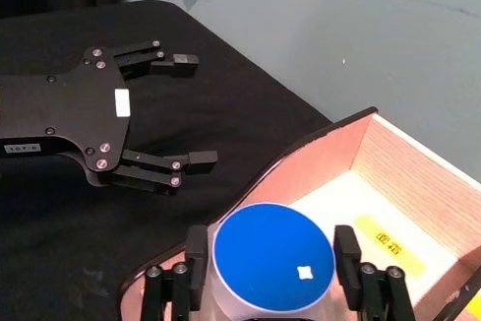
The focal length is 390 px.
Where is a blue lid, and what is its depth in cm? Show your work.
Location: (273, 256)
Edges: (231, 214), (317, 300)
Size in the image = √((317 − 231)² + (300 − 214)²) = 122 px
Real size ≈ 4.4 cm
Depth = focal length × real size ÷ size in the image = 390 × 4.4 ÷ 122 = 14.1 cm
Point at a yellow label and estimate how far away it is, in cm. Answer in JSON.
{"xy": [386, 241], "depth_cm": 24.8}
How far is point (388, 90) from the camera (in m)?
0.417
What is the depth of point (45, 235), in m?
0.310
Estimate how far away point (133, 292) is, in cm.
19.9
